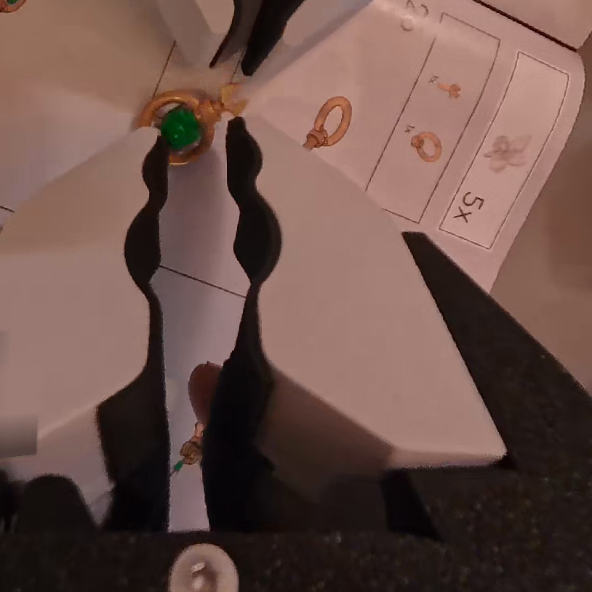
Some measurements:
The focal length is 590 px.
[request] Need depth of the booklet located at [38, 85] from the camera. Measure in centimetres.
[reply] 13.0 cm
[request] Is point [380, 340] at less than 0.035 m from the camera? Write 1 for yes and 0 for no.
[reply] 0
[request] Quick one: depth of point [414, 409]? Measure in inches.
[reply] 2.9 in
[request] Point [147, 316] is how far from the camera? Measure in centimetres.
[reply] 7.9 cm
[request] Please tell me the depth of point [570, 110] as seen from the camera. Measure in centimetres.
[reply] 16.9 cm
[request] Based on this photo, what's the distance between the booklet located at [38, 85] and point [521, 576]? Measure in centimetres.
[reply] 13.2 cm
